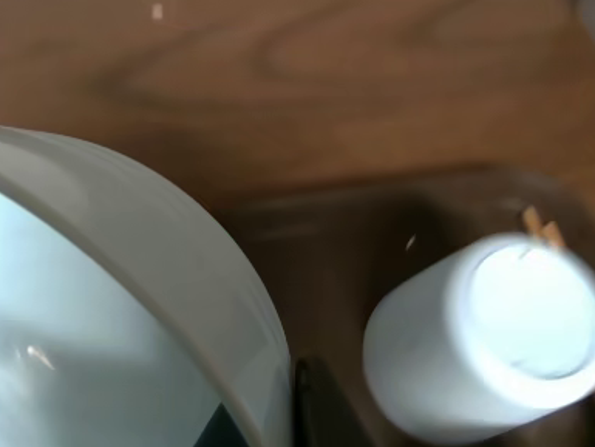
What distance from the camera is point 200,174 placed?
270mm

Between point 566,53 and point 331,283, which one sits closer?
point 331,283

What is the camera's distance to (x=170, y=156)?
272 millimetres

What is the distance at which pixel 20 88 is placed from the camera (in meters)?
0.282

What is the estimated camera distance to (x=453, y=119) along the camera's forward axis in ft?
0.988

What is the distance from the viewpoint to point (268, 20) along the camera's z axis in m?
0.319

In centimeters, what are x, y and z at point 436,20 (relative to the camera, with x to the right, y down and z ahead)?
(9.4, -13.7, 33.5)

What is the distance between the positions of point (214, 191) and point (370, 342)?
0.111m

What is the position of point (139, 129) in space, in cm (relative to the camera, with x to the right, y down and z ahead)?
(-8.9, -5.3, 27.8)

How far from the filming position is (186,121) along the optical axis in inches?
11.13

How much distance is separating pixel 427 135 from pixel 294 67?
90 millimetres

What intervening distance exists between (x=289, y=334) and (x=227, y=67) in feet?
0.539

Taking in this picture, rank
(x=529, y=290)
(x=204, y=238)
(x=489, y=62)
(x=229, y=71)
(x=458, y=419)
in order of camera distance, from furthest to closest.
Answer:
(x=489, y=62)
(x=229, y=71)
(x=458, y=419)
(x=529, y=290)
(x=204, y=238)

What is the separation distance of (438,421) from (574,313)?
0.068 meters

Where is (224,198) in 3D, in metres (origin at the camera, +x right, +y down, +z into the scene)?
(-0.039, -0.013, 0.265)

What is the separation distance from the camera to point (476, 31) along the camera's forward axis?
13.15 inches

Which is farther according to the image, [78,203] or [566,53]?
[566,53]

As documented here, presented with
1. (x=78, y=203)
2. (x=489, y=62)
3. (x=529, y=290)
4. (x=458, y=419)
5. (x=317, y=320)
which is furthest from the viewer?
(x=489, y=62)

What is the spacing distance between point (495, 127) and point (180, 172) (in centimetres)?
18.8

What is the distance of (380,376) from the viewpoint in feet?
0.720

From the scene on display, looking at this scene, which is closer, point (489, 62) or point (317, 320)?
point (317, 320)

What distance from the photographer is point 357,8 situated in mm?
331

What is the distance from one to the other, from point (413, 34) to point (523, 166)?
0.367 feet
